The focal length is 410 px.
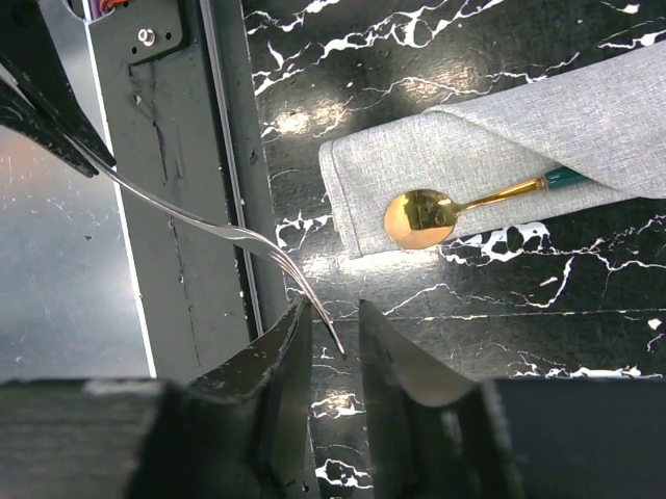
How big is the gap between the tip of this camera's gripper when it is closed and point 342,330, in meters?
0.187

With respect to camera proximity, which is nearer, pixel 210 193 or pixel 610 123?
pixel 610 123

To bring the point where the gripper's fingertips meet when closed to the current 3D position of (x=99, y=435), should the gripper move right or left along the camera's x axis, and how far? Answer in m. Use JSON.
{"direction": "left", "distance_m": 0.017}

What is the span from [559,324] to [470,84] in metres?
0.172

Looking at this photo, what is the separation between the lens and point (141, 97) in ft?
1.213

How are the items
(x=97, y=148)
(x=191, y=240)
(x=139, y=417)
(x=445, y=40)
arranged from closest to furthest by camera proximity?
(x=139, y=417) → (x=97, y=148) → (x=445, y=40) → (x=191, y=240)

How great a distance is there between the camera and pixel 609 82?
0.718ft

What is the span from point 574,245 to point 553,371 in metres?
0.087

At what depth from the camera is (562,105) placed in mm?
227

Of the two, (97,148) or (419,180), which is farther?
(419,180)

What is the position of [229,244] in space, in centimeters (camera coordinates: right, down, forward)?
(-9.4, -0.8, 35.8)

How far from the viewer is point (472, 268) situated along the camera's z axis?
287 millimetres

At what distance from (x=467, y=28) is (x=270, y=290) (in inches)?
9.78

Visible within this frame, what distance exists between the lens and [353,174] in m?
0.281

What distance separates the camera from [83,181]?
0.413 m

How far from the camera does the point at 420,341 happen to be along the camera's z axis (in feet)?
1.012

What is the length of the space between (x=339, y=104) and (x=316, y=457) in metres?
0.298

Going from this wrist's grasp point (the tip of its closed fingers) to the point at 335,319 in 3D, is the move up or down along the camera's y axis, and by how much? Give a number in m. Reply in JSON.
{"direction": "down", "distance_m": 0.034}

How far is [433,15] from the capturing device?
10.77 inches

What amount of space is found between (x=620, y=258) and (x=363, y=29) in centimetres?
23.2

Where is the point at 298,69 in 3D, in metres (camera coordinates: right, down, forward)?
(-0.030, -0.144, 0.315)

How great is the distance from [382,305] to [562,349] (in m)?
0.127

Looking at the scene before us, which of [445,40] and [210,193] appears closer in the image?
[445,40]

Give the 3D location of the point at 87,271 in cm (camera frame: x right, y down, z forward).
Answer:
(-26.4, 1.9, 42.8)

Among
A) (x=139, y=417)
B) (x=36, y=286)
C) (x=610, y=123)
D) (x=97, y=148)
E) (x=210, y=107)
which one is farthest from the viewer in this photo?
(x=36, y=286)

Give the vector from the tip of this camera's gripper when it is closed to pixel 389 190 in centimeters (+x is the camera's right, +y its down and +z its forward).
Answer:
(3.8, -6.3, 13.2)

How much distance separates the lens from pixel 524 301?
27.7 cm
